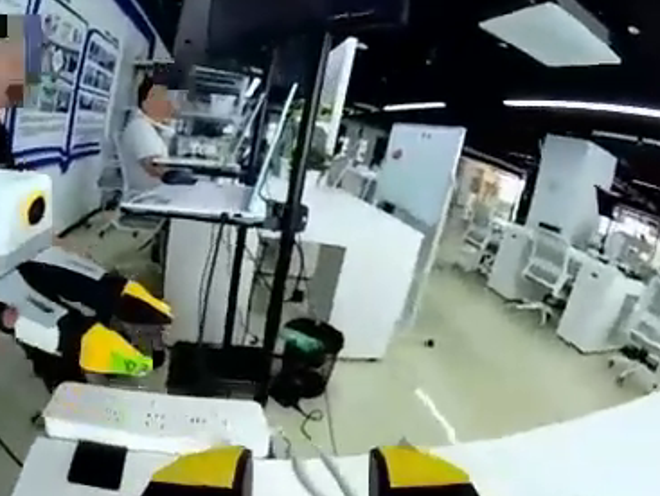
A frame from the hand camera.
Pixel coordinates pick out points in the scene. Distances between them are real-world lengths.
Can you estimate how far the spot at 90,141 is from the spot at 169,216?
about 3.31 metres

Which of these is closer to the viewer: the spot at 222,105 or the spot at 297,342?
the spot at 297,342

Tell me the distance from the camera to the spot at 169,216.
about 0.64 metres

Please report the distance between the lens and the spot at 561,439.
about 0.41 metres

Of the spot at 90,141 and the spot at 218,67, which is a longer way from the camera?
the spot at 90,141

